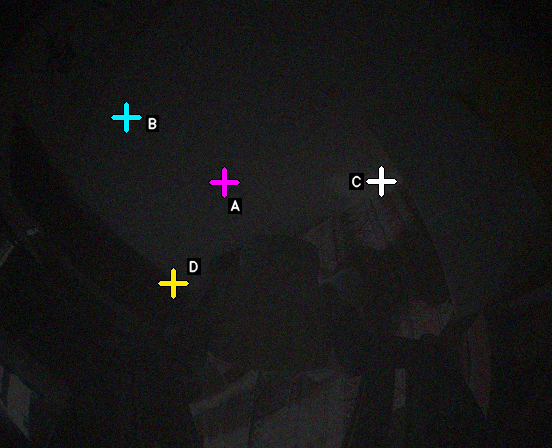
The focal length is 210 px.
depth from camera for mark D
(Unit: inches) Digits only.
41.8

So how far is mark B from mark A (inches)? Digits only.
16.7

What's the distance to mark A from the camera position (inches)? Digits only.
25.8

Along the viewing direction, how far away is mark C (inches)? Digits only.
23.5

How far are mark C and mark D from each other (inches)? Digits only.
43.4

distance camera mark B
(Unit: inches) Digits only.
19.6

